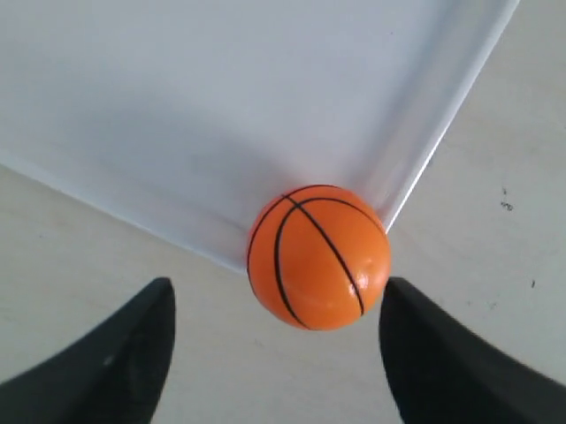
* **the surface at (x=376, y=225) z distance from camera:** 16.6 centimetres
* **the surface at (x=434, y=335) z distance from camera:** 8.8 centimetres
* **the surface at (x=155, y=44) z distance from camera:** 19.9 centimetres
